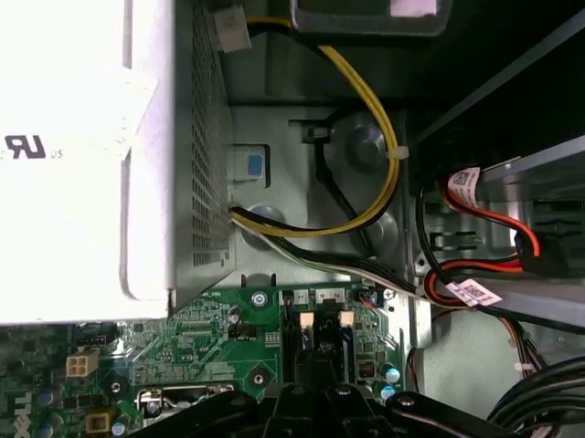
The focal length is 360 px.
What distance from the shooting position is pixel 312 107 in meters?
0.222

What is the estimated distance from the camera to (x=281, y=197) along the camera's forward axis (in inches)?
8.51

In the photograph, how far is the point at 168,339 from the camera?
0.194 metres

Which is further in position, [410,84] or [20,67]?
[410,84]

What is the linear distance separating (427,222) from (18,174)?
0.202 m

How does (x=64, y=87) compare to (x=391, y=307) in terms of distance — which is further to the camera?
(x=391, y=307)

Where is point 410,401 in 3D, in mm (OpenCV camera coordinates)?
(33, 49, 100)

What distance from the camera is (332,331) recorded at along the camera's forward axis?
19.1 cm

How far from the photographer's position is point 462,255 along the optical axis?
21.6cm

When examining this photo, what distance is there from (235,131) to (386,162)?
9.4 centimetres

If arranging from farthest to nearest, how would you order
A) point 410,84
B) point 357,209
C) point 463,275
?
point 357,209
point 410,84
point 463,275

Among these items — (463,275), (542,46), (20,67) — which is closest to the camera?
(20,67)

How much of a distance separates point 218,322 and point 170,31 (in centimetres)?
16.1

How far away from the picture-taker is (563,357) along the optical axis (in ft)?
0.520

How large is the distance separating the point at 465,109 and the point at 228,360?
0.173 meters

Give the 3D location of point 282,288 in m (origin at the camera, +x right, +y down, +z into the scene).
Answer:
(-0.005, 0.036, 0.202)

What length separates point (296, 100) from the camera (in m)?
0.214

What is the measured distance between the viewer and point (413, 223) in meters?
0.217

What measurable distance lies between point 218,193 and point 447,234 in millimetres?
147

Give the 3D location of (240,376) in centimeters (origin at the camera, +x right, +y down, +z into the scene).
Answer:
(-2.7, 8.3, 19.5)

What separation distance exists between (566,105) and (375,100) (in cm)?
6.1

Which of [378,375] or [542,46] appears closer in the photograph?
[542,46]

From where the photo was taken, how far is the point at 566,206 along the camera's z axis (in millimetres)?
224
